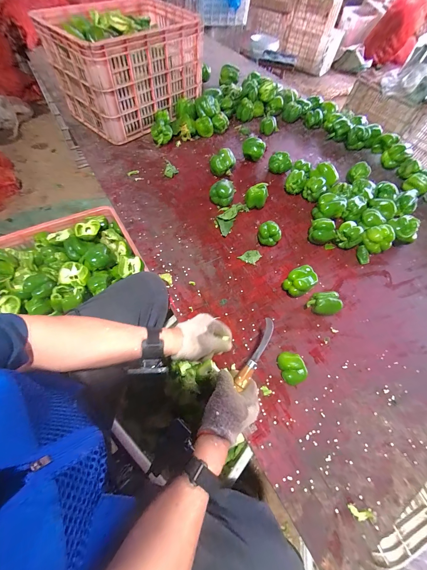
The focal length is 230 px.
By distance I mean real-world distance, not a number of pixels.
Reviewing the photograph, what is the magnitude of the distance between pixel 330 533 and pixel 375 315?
457mm

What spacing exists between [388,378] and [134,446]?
57.3 centimetres

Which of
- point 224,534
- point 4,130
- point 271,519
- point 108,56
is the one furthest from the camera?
point 4,130

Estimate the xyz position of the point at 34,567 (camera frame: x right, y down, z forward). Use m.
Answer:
(-0.141, 0.222, 0.179)

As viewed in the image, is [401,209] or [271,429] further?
[401,209]

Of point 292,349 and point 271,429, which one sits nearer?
point 271,429

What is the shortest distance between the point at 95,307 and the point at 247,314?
34.5 cm

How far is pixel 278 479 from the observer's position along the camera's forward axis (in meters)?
0.410

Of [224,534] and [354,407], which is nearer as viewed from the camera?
[224,534]

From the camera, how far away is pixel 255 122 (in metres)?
1.037

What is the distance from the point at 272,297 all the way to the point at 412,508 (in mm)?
466

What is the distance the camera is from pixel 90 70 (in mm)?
693

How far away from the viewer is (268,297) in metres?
0.604

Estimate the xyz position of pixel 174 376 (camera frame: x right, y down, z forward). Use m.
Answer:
(-0.099, 0.232, 0.578)

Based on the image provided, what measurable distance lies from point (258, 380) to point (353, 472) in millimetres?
227

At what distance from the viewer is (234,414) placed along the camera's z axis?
0.359m

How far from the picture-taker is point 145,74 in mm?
797

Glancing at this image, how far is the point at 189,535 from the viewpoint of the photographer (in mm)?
280

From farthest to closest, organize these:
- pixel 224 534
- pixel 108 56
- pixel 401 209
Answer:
pixel 401 209, pixel 108 56, pixel 224 534

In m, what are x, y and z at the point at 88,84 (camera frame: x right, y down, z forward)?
(-0.401, -0.642, 0.731)

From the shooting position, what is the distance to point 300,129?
1.044 meters

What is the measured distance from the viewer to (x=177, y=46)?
0.816 m

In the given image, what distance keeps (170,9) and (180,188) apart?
67.0 centimetres
